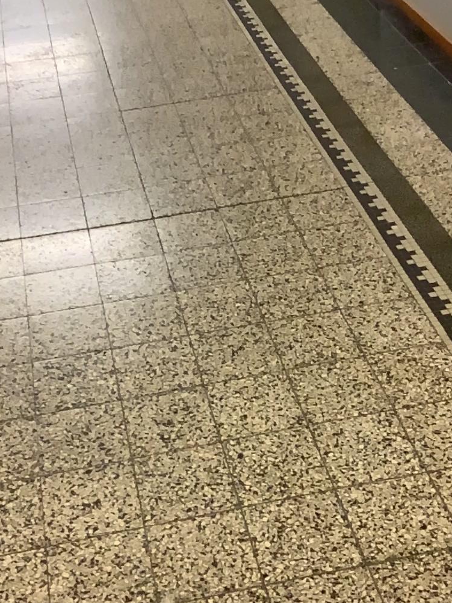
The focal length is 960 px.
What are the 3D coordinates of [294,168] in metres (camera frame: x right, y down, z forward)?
(0.22, -0.43, 3.16)

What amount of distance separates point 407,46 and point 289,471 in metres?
2.43

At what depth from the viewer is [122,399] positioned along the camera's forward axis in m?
2.28

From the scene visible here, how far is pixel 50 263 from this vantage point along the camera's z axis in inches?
109

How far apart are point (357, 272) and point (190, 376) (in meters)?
0.61

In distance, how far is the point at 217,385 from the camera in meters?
2.29

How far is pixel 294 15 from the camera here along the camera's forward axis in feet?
14.1

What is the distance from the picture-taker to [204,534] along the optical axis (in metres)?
1.93

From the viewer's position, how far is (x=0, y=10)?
4.57 meters

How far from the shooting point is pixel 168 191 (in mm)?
3071

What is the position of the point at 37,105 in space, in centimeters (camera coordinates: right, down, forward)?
(-72, -74, 366)

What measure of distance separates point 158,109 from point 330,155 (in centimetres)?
73

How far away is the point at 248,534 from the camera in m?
1.92

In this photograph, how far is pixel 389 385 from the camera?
7.42 ft

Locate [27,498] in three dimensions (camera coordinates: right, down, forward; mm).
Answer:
(-421, 418, 2030)
